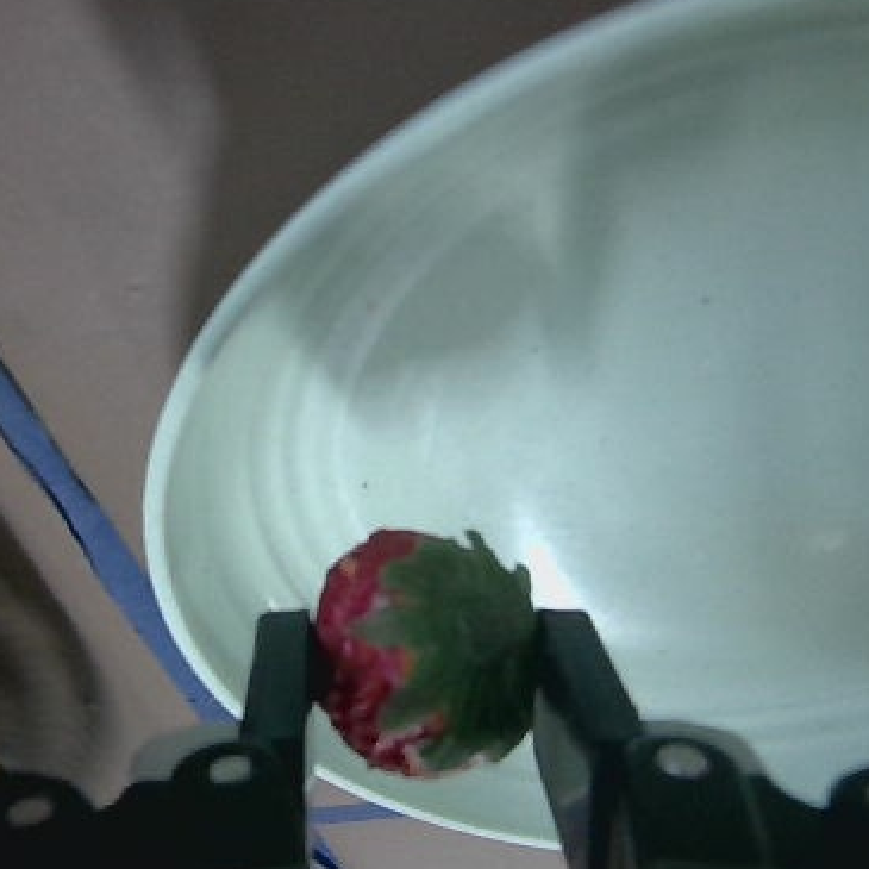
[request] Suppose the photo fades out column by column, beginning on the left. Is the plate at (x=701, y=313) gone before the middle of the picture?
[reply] no
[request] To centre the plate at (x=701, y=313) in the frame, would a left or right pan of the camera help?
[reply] right
